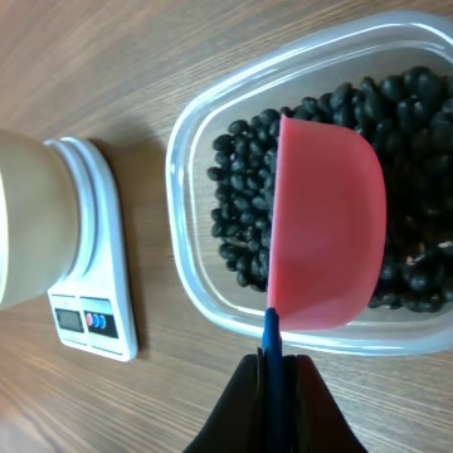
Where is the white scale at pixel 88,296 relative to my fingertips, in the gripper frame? left 18.9 centimetres / down 15.8 centimetres / forward 26.1 centimetres
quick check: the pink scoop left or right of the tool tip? right
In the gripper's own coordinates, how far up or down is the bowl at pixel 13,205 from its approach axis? down 4.1 centimetres
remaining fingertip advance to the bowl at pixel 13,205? ~20.7 centimetres
